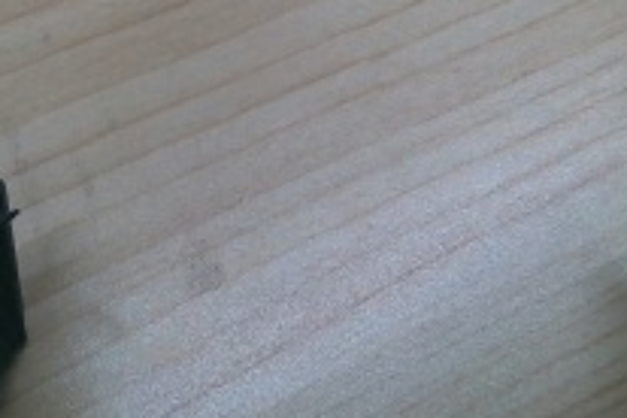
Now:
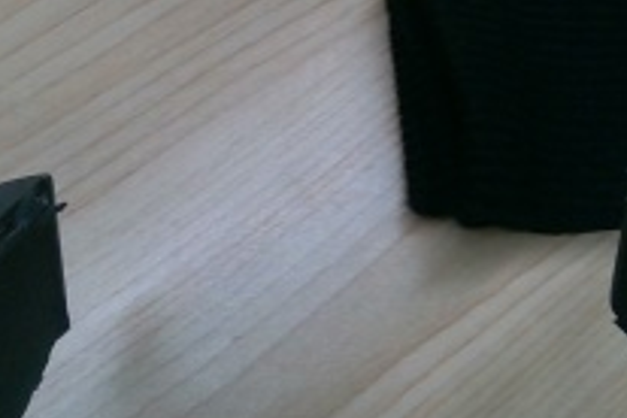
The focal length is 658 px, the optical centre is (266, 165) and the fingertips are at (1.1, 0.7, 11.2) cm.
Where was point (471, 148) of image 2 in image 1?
out of view
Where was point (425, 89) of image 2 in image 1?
out of view
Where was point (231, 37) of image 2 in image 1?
out of view
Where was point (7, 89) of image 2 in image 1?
[409, 48]
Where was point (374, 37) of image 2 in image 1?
out of view
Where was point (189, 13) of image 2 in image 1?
out of view
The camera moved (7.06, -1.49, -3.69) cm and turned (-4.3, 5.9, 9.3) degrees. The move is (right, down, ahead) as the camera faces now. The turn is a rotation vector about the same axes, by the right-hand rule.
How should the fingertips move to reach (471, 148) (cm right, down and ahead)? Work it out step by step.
Same point in image 1: out of view, so can't triangulate
Depth by eye ≈ 14.8 cm
Right of the camera = (x - centre x) × depth / focal length = (471 - 266) × 14.8 / 658 = 4.6 cm
Down from the camera = (y - centre y) × depth / focal length = (148 - 165) × 14.8 / 658 = -0.4 cm
From the fingertips = (right, down, depth) - fingertips = (4.6, -0.4, 14.8) - (1.1, 0.7, 11.2) = (3.5, -1.1, 3.6) cm
If I closed now, would that point be between the fingertips? no
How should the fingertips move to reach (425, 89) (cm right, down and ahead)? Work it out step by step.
Same point in image 1: out of view, so can't triangulate
Depth by eye ≈ 15.5 cm
Right of the camera = (x - centre x) × depth / focal length = (425 - 266) × 15.5 / 658 = 3.7 cm
Down from the camera = (y - centre y) × depth / focal length = (89 - 165) × 15.5 / 658 = -1.8 cm
From the fingertips = (right, down, depth) - fingertips = (3.7, -1.8, 15.5) - (1.1, 0.7, 11.2) = (2.6, -2.5, 4.3) cm
If I closed now, would that point be between the fingertips? no
